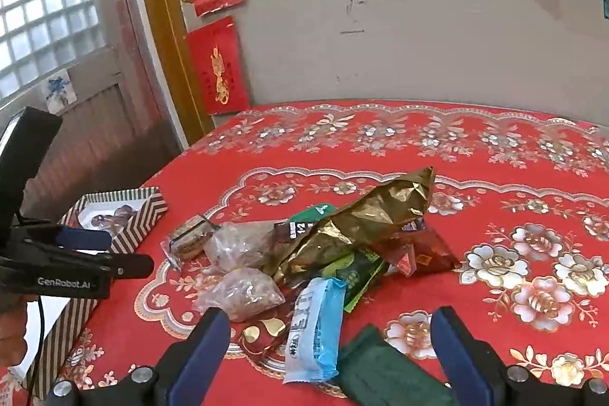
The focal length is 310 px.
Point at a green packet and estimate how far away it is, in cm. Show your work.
Location: (359, 267)
Edges: (338, 259), (367, 288)
Apparent size = √((367 - 338)² + (288 - 259)²) = 41 px
Actual size ≈ 3.2 cm
Distance from the camera = focal length × actual size / apparent size = 310 × 3.2 / 41 = 24.2 cm
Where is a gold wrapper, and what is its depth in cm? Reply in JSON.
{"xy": [399, 201], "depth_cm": 20.6}
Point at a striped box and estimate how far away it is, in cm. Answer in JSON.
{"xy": [156, 210], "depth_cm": 38.5}
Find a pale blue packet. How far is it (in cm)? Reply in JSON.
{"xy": [312, 344], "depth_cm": 18.8}
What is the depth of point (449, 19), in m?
0.46
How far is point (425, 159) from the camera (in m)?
0.41
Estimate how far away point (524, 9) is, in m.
0.38
